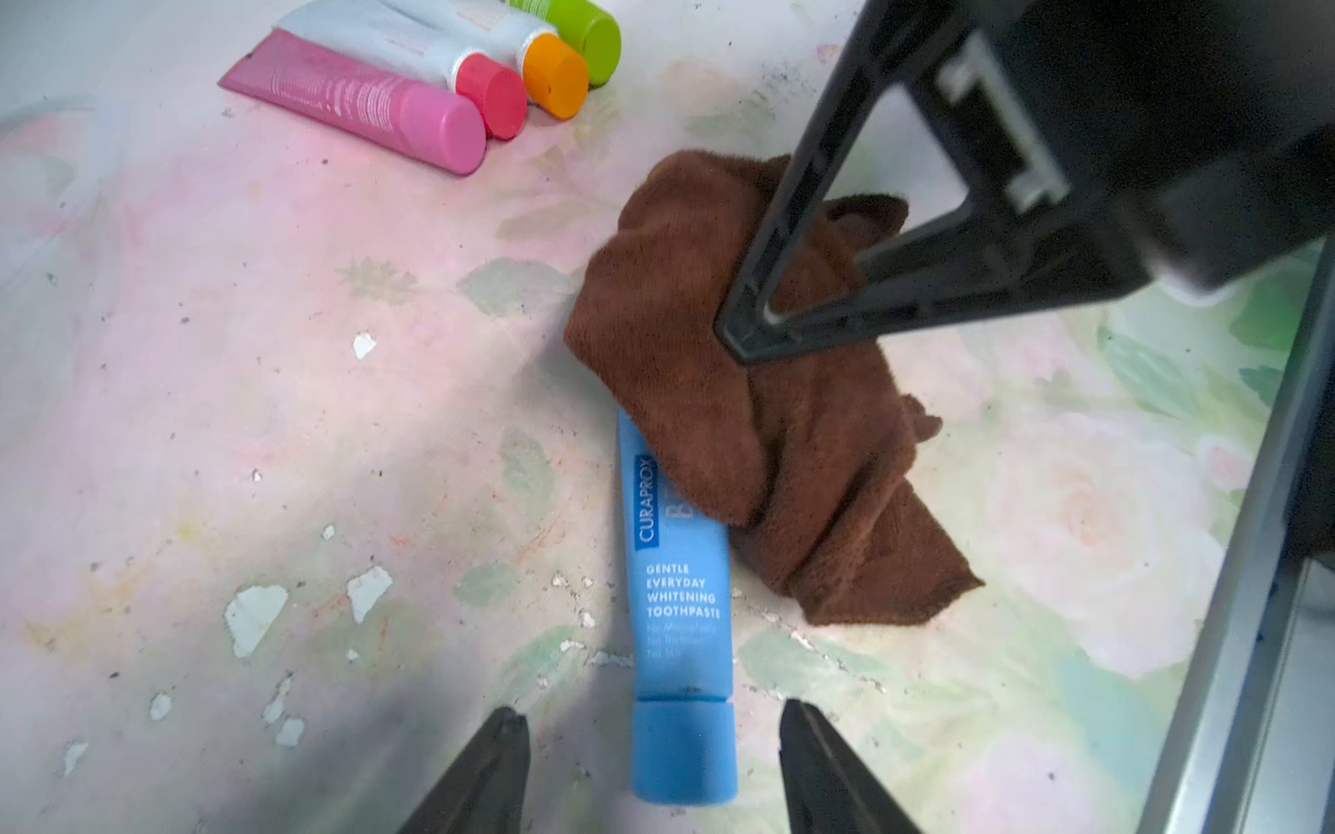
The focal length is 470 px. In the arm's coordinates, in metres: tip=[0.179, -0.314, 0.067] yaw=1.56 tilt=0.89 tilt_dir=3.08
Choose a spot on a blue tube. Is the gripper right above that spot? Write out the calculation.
Blue tube: pixel (683, 731)
Spot straight below the gripper: (647, 691)
Offset right in the image: about 0.009 m
Offset up in the image: about -0.009 m
Image right, in the arm's axes = (cos(yaw), sin(yaw)) = (cos(1.56), sin(1.56)) = (0.011, 1.000)
Image up, in the arm's axes = (-sin(yaw), cos(yaw)) = (-1.000, 0.011)
Move = offset right * image right + offset up * image up = 0.009 * (0.011, 1.000) + (-0.009) * (-1.000, 0.011) = (0.009, 0.009) m
Goal = tip + move = (0.179, -0.314) + (0.009, 0.009) = (0.188, -0.305) m
Length of the move = sqrt(0.009^2 + 0.009^2) = 0.013 m
Lined up (within 0.02 m)? 0.013 < 0.02, so yes
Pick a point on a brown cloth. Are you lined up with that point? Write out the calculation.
Brown cloth: pixel (786, 441)
Spot straight below the gripper: (647, 691)
Offset right in the image: about 0.037 m
Offset up in the image: about 0.060 m
Image right, in the arm's axes = (cos(yaw), sin(yaw)) = (cos(1.56), sin(1.56)) = (0.011, 1.000)
Image up, in the arm's axes = (-sin(yaw), cos(yaw)) = (-1.000, 0.011)
Move = offset right * image right + offset up * image up = 0.037 * (0.011, 1.000) + 0.060 * (-1.000, 0.011) = (-0.060, 0.038) m
Goal = tip + move = (0.179, -0.314) + (-0.060, 0.038) = (0.119, -0.276) m
Length of the move = sqrt((-0.060)^2 + 0.038^2) = 0.071 m
Lined up (within 0.02 m)? 0.071 >= 0.02, so no
